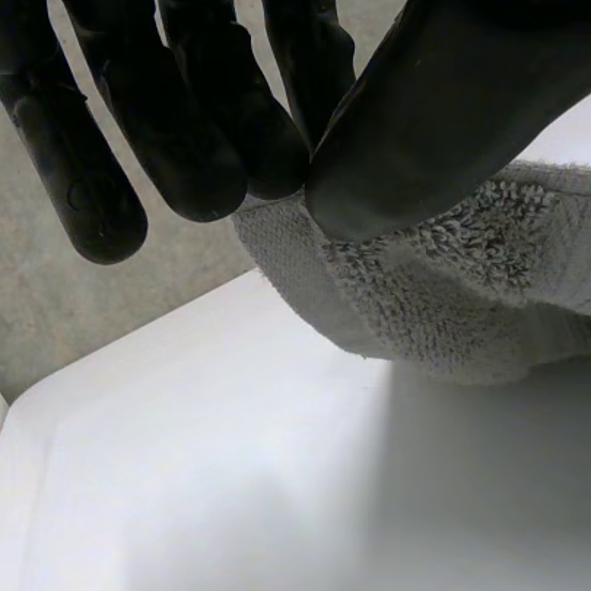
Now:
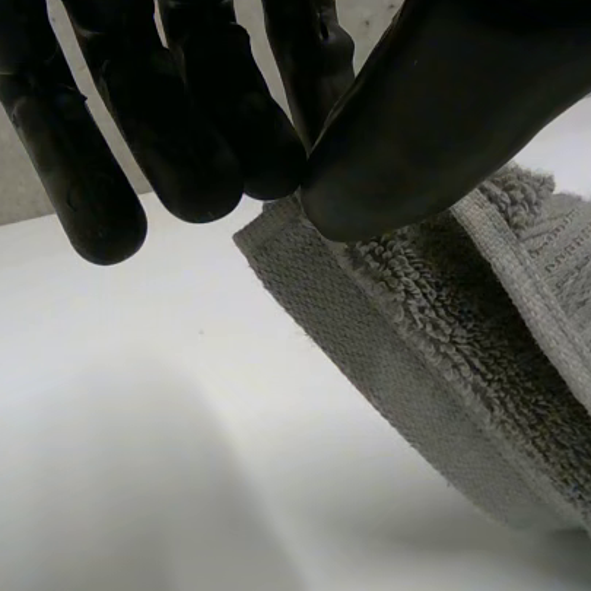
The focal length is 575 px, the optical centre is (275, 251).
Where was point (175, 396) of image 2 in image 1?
[367, 447]
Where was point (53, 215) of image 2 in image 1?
[184, 306]
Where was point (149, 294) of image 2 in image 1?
[305, 363]
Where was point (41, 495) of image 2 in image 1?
[295, 546]
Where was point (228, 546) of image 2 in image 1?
[460, 558]
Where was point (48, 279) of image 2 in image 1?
[211, 367]
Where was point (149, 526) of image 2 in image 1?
[391, 554]
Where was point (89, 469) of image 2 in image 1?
[324, 519]
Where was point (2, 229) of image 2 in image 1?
[146, 329]
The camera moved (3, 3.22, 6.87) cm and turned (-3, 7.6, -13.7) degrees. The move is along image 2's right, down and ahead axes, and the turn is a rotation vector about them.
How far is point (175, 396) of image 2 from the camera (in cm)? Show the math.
Match in image 1: (367, 447)
Lens distortion: small
Corrected for the turn = (367, 447) rotated by (3, -7.6, 13.7) degrees = (246, 420)
Shift in x = 246 - 175 = 71 px
Pixels from centre = 246 - 275 = -29 px
Depth = (focal length × move right - pixels from centre × move ahead) / shift = (575 × 3 - (-29) × 6.87) / 71 = (1725 - (-199.23)) / 71 = 1924.23 / 71 = 27.1 cm
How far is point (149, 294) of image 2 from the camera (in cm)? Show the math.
Match in image 1: (305, 363)
Lens distortion: small
Corrected for the turn = (305, 363) rotated by (3, -7.6, 13.7) degrees = (206, 328)
Shift in x = 206 - 149 = 57 px
Pixels from centre = 206 - 275 = -69 px
Depth = (focal length × move right - pixels from centre × move ahead) / shift = (575 × 3 - (-69) × 6.87) / 57 = (1725 - (-474.03)) / 57 = 2199.03 / 57 = 38.6 cm
